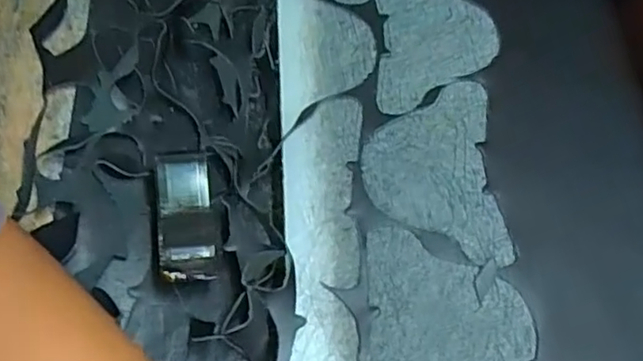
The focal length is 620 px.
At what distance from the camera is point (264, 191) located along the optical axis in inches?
16.77

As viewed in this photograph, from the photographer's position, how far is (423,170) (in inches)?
16.01

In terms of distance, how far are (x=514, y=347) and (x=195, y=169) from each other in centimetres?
22.1

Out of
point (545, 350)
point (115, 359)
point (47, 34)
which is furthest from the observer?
point (47, 34)

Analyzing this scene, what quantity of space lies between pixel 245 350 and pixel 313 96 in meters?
0.17

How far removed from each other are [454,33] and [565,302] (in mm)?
204

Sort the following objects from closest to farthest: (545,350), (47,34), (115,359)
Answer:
1. (115,359)
2. (545,350)
3. (47,34)

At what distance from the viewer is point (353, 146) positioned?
0.41 metres

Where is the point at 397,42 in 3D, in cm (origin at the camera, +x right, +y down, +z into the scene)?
(5.5, -10.0, 44.4)

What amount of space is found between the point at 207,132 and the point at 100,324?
17.2 cm

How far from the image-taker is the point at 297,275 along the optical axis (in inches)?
14.38

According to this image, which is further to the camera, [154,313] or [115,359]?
[154,313]

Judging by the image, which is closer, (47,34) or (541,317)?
(541,317)

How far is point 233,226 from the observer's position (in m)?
0.39

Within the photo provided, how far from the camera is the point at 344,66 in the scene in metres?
0.44

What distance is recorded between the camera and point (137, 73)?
1.428ft

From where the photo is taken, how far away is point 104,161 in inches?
15.99

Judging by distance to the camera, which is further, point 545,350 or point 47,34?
point 47,34

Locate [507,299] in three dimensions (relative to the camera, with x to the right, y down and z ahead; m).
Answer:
(0.110, 0.071, 0.367)

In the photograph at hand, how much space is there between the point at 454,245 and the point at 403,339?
6.7cm

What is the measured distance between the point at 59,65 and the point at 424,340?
30.8 centimetres

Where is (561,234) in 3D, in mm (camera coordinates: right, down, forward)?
(150, 34, 386)

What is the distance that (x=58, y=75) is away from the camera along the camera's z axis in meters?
0.43
